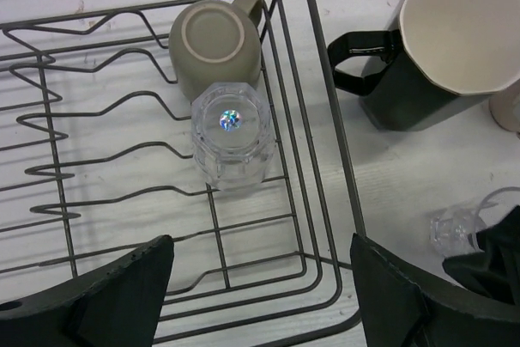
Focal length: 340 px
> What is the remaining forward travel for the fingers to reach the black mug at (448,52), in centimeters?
12.7 cm along the approach axis.
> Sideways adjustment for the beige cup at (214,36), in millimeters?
It's 31 mm left.
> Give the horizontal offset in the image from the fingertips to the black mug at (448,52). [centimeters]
Just about 11.5 cm right.
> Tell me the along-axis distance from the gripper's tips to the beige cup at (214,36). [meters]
Something like 0.141 m.
